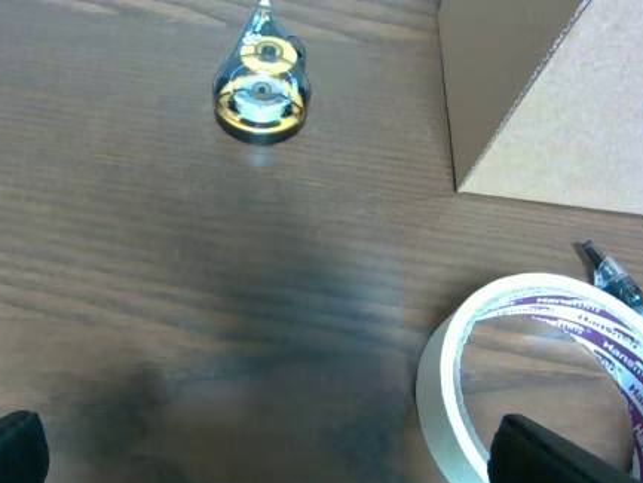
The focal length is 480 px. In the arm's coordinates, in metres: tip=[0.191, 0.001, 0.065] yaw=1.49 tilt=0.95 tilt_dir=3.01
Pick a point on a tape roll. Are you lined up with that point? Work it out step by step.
Tape roll: pixel (550, 297)
Where the gripper would land if lowered straight down: (246, 475)
Error right in the picture ≈ 0.112 m
Error up in the picture ≈ 0.061 m
Picture right, in the arm's axes = (cos(yaw), sin(yaw)) = (cos(1.49), sin(1.49)) = (0.081, 0.997)
Picture up, in the arm's axes = (-sin(yaw), cos(yaw)) = (-0.997, 0.081)
Move = error right · picture right + error up · picture up = 0.112 · (0.081, 0.997) + 0.061 · (-0.997, 0.081) = (-0.052, 0.117) m
New position = tip + move = (0.191, 0.001) + (-0.052, 0.117) = (0.139, 0.118) m
Length of the move = √((-0.052)² + 0.117²) = 0.128 m
Lined up (within 0.02 m)? 0.128 ≥ 0.02, so no
